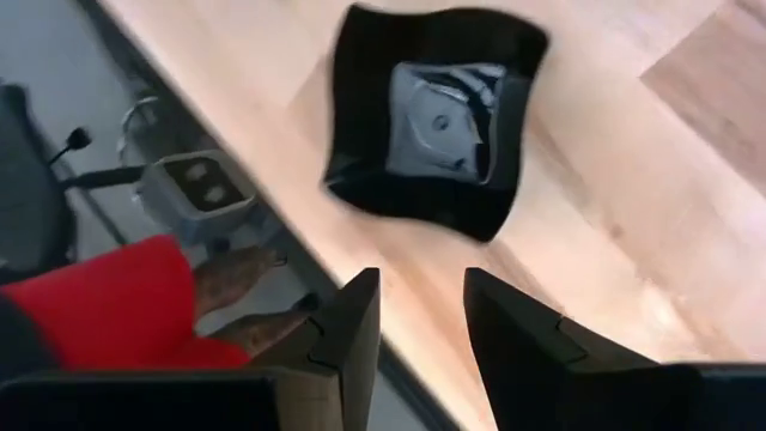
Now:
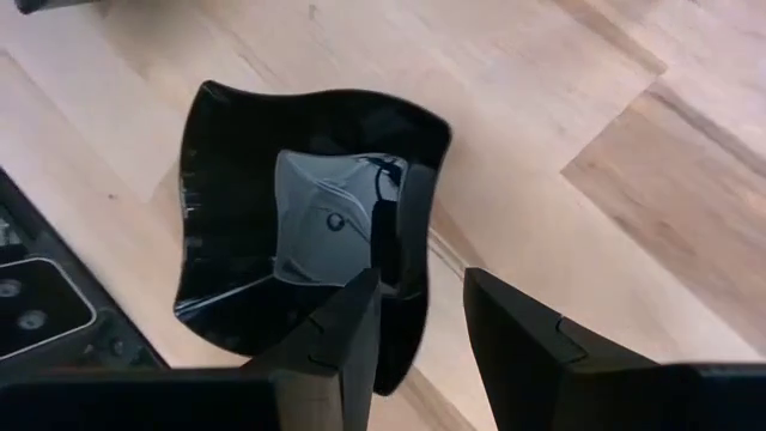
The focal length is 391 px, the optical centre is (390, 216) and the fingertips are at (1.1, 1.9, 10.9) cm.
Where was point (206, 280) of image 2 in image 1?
[344, 164]
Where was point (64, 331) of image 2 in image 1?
[233, 203]
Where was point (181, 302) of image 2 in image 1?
[328, 177]
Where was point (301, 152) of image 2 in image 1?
[416, 63]
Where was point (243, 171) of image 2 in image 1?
[369, 78]
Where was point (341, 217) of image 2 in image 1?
[446, 119]
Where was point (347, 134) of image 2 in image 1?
[458, 46]
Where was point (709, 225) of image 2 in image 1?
out of view
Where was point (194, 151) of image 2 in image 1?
[342, 61]
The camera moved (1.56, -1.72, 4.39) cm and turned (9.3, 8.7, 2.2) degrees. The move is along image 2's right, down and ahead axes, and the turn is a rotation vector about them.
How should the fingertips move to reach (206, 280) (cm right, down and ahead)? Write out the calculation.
Match in image 1: (344, 164)
Lens distortion: small
With the camera's turn undone = (344, 164) rotated by (-9.3, -8.7, -2.2) degrees = (282, 230)
Shift in x = 282 - 206 = 76 px
Pixels from centre = 282 - 390 = -108 px
Depth = (focal length * move right - pixels from centre * move ahead) / shift = (391 * 1.56 - (-108) * 4.39) / 76 = (609.96 - (-474.12)) / 76 = 1084.08 / 76 = 14.3 cm
Right of the camera = (x - centre x) * depth / focal length = (206 - 390) * 14.3 / 391 = -6.7 cm
Down from the camera = (y - centre y) * depth / focal length = (280 - 216) * 14.3 / 391 = 2.3 cm
Offset = (right, down, depth) - fingertips = (-6.7, 2.3, 14.3) - (1.1, 1.9, 10.9) = (-7.8, 0.4, 3.4) cm
Is that point where the fingertips would close? no
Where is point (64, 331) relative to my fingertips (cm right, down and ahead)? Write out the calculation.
Match in image 1: (233, 203)
Lens distortion: small
With the camera's turn undone = (233, 203) rotated by (-9.3, -8.7, -2.2) degrees = (158, 276)
Shift in x = 158 - 64 = 94 px
Pixels from centre = 158 - 390 = -232 px
Depth = (focal length * move right - pixels from centre * move ahead) / shift = (391 * 1.56 - (-232) * 4.39) / 94 = (609.96 - (-1018.48)) / 94 = 1628.44 / 94 = 17.3 cm
Right of the camera ~ -14.7 cm
Down from the camera ~ 5.1 cm
Offset = (right, down, depth) - fingertips = (-14.7, 5.1, 17.3) - (1.1, 1.9, 10.9) = (-15.8, 3.2, 6.4) cm
Is that point where the fingertips would close? no
